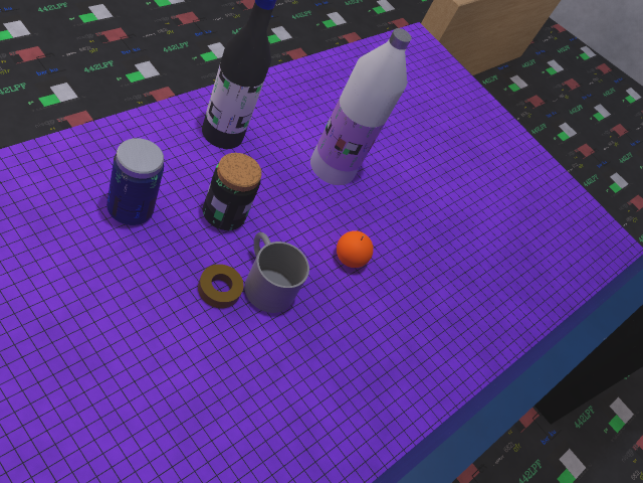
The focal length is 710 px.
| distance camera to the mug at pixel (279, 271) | 44 inches. |
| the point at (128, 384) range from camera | 37 inches. |
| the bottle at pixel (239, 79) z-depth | 44 inches. |
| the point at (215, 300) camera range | 41 inches. |
